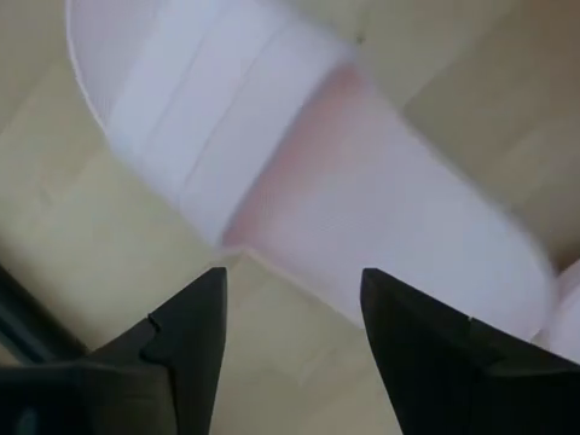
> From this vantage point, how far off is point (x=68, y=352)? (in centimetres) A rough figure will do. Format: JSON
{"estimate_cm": 20}
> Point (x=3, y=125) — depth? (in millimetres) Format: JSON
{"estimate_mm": 197}
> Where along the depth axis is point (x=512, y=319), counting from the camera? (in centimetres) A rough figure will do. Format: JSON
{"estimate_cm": 18}
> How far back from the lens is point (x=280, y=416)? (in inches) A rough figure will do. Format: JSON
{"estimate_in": 9}
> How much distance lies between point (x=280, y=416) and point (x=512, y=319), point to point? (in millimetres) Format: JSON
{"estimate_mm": 129}
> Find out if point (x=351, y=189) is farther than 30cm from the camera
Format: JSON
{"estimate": false}
